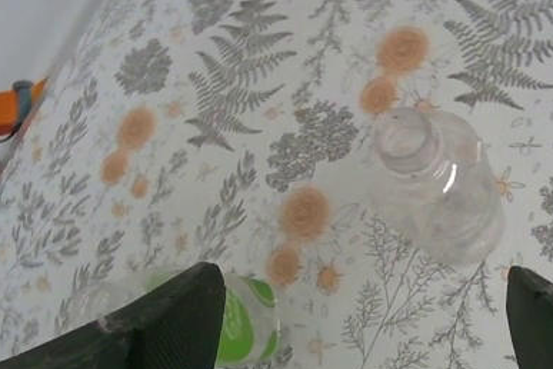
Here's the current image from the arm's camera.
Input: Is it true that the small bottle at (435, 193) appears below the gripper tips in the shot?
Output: no
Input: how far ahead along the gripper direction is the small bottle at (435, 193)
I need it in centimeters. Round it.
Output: 9 centimeters
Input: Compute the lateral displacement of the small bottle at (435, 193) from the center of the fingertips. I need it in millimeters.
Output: right by 34 millimeters
